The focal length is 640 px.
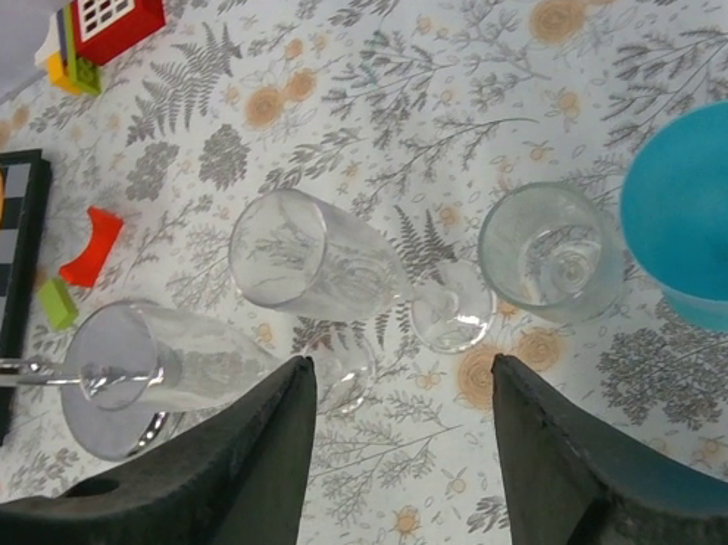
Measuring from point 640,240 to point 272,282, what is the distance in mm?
155

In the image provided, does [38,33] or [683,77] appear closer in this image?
[683,77]

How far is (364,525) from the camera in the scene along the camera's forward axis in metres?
0.462

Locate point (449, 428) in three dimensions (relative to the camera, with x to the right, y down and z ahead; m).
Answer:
(0.061, 0.110, 0.443)

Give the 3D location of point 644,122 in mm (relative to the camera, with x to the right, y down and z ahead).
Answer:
(188, -100, 414)

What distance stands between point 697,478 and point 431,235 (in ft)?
1.329

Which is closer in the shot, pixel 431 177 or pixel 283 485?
pixel 283 485

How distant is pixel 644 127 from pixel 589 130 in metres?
0.037

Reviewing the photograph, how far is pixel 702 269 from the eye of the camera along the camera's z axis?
238 mm

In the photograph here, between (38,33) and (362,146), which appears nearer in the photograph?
(362,146)

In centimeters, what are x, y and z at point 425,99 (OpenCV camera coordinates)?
(4.9, -13.6, 50.0)

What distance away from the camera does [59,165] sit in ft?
2.317

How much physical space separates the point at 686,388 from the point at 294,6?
1.494ft

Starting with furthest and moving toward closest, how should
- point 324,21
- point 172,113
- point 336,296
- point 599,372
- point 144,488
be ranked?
point 172,113
point 324,21
point 599,372
point 336,296
point 144,488

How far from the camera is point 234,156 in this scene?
586mm

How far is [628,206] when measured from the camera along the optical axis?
0.253m

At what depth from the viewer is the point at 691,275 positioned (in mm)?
238

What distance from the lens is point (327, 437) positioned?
0.489 m

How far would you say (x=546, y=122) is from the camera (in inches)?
17.63

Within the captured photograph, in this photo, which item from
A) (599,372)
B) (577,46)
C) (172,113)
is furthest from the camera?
(172,113)

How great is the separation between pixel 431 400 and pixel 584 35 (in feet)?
0.925

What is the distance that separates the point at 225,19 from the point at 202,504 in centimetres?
62.2

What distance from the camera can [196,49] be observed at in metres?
0.635
